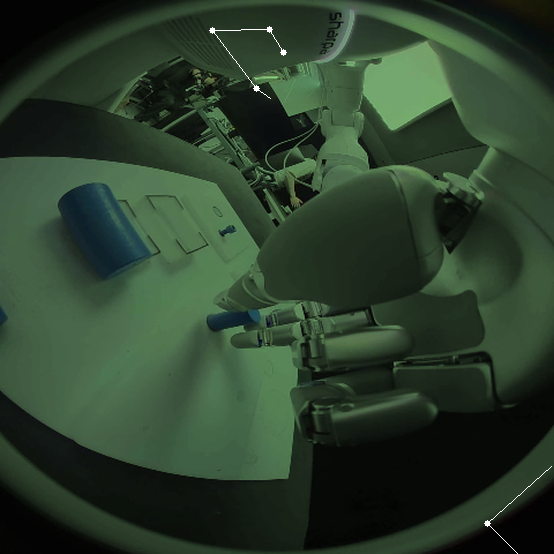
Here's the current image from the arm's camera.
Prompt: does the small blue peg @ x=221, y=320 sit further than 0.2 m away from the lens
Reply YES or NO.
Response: NO

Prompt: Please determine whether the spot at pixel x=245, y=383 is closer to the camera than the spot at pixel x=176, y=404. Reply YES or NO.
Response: NO

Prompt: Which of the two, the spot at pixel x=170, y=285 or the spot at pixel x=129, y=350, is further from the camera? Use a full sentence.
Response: As for the spot at pixel x=170, y=285 and the spot at pixel x=129, y=350, the farther away is the spot at pixel x=170, y=285.

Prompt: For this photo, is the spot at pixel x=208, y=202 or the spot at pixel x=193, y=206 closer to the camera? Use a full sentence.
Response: Of the spot at pixel x=208, y=202 and the spot at pixel x=193, y=206, the shallower in depth is the spot at pixel x=193, y=206.

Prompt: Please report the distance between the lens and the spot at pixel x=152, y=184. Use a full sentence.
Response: The camera's distance to the spot at pixel x=152, y=184 comes out to 0.145 m.

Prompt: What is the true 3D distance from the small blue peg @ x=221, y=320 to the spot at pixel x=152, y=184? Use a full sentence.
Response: The direct distance between the small blue peg @ x=221, y=320 and the spot at pixel x=152, y=184 works out to 0.174 m.

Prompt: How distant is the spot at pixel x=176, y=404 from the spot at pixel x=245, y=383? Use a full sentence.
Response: Taking depth into account, the spot at pixel x=245, y=383 and the spot at pixel x=176, y=404 are 0.070 m apart.

